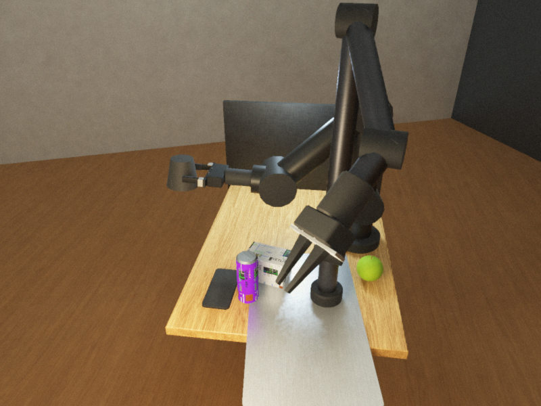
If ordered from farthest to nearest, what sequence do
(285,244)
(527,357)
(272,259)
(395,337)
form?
(527,357) > (285,244) > (272,259) > (395,337)

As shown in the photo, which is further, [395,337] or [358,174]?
[395,337]

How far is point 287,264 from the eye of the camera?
67.4 cm

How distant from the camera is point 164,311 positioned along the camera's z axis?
2.027 meters

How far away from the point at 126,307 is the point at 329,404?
1.508 meters

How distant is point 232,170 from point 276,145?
0.401 m

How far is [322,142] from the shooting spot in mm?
1064

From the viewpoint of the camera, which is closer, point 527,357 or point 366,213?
point 366,213

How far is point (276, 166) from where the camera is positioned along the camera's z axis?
3.622 feet

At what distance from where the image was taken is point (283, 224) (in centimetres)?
136.2

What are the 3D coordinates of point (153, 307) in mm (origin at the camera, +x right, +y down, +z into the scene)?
(-584, 523, 2051)

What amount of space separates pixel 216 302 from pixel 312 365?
29.2cm

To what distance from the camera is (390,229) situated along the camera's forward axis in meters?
2.650

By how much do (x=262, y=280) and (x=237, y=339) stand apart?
18.4 cm

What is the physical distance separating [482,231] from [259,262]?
208.6 centimetres

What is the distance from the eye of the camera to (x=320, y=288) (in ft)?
3.365

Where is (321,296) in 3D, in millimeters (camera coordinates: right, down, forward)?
(126, 232, 1013)

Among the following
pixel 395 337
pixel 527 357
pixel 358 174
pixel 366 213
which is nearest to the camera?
pixel 358 174

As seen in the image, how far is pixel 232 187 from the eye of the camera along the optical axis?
62.60 inches

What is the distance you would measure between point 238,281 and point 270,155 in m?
0.631

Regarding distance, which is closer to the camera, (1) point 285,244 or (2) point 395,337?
(2) point 395,337

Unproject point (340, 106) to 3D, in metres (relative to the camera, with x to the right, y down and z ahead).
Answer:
(0.140, -0.193, 0.821)

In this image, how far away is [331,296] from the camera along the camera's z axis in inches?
39.83
